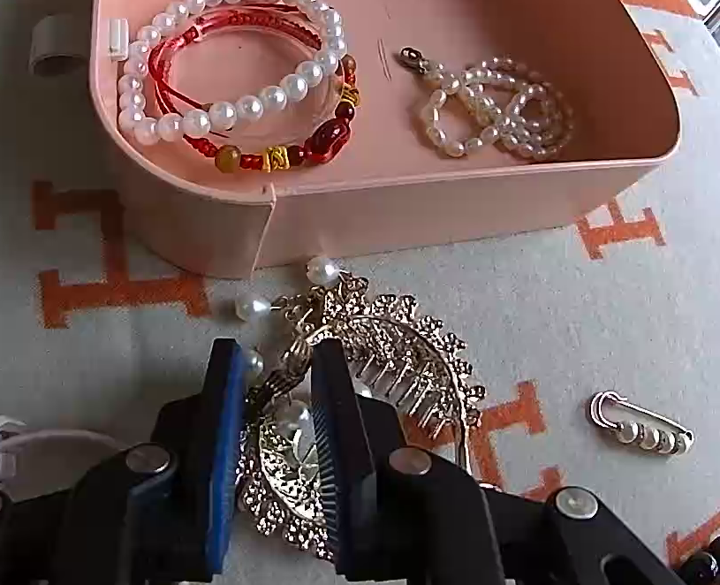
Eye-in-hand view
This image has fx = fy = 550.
how far the gold hair comb at (x=384, y=339) from the pink tray at (x=446, y=215)
(Unit: centimeters) Return JSON. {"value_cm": 3.7}
How far is the gold hair comb at (x=384, y=339) from me, looking through this camera? (Unit: centimeters) Return JSON. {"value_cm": 14.8}
So how far away from us is the pink tray at (x=446, y=215) in this picture? (Unit: centimeters) Return JSON. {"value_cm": 13.7}
